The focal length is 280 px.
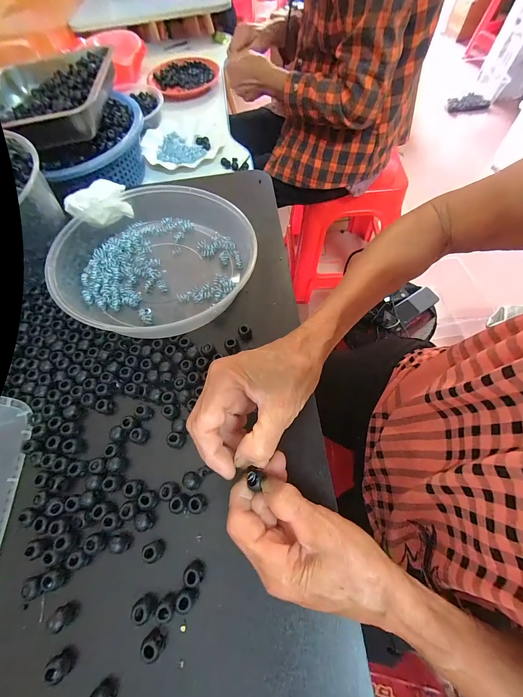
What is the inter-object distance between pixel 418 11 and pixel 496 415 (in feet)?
2.355

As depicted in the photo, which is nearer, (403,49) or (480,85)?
(403,49)

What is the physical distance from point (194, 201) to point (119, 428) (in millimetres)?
301

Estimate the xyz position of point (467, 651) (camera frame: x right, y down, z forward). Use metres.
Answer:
(0.136, 0.200, 0.185)

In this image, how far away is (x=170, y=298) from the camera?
1.107ft

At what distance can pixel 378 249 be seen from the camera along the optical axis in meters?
0.271

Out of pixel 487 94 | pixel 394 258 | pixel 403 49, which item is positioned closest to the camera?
pixel 394 258

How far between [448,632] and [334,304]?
240 mm

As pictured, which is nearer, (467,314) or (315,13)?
(315,13)

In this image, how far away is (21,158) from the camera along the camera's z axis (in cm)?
33.2

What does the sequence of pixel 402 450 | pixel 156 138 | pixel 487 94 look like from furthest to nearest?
pixel 487 94, pixel 156 138, pixel 402 450

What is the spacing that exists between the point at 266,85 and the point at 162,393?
0.758m

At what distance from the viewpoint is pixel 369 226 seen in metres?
1.354

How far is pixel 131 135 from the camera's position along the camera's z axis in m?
0.520

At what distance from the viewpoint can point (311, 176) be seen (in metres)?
0.730

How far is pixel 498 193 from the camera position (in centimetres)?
23.0

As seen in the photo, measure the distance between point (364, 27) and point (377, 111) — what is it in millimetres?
141

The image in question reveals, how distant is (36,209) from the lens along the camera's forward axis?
0.330 meters

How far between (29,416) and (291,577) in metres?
0.287

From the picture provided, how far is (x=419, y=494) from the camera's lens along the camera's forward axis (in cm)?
25.5

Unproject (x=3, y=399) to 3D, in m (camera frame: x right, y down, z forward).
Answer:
(-0.248, 0.049, 0.269)

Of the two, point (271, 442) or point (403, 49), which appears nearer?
point (271, 442)

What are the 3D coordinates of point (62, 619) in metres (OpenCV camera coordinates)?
(-0.153, 0.208, 0.215)
